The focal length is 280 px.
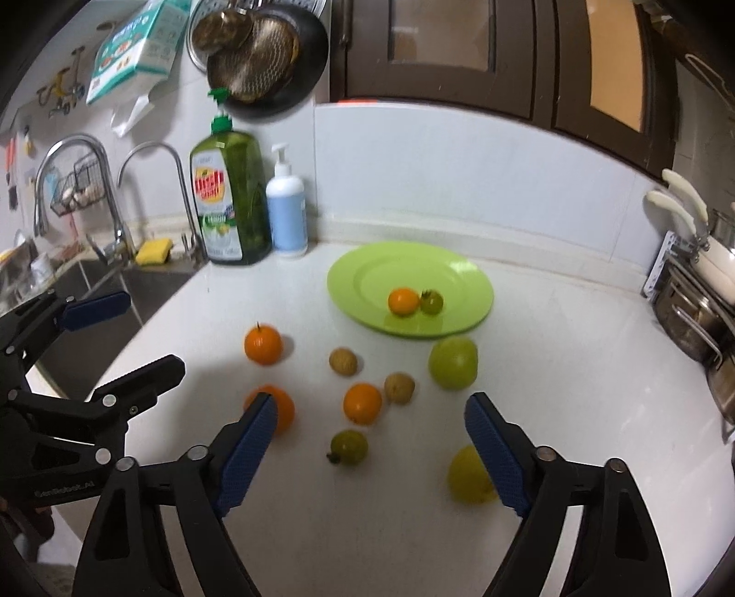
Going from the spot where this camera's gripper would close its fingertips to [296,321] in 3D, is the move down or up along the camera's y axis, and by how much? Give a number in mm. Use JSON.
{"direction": "up", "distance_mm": 30}

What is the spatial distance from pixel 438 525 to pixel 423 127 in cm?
48.5

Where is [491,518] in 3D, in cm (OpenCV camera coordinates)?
(8.9, 15.1, 15.7)

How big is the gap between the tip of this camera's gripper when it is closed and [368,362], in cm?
15.3

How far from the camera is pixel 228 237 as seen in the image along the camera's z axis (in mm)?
390

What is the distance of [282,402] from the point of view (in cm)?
20.6

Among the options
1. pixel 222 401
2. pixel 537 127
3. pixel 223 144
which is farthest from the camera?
pixel 537 127

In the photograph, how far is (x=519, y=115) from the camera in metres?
0.357

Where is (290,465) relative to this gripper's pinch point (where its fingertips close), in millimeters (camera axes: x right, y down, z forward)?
(-65, 81, 63)

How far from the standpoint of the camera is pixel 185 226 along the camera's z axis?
0.518m

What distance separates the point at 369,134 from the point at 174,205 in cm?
46.9

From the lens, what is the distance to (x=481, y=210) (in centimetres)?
42.8

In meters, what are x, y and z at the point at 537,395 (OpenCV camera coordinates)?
(0.170, 0.081, 0.246)

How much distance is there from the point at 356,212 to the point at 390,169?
0.099m

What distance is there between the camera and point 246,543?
0.137 metres

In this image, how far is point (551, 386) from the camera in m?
0.253

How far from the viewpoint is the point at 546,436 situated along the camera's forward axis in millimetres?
208

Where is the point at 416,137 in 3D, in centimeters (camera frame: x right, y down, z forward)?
(7.0, -27.6, 37.3)

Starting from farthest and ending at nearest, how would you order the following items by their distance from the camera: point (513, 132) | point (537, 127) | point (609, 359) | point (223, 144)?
point (537, 127)
point (513, 132)
point (223, 144)
point (609, 359)

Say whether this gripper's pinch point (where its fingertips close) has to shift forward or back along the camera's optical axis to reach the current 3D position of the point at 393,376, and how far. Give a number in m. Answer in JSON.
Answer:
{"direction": "forward", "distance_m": 0.109}

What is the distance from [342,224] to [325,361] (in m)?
0.283

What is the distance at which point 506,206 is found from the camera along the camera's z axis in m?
0.414

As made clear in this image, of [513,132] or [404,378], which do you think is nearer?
[404,378]

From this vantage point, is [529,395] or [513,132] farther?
[513,132]

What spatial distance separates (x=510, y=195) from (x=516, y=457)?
450 mm

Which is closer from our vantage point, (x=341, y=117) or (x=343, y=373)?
(x=343, y=373)
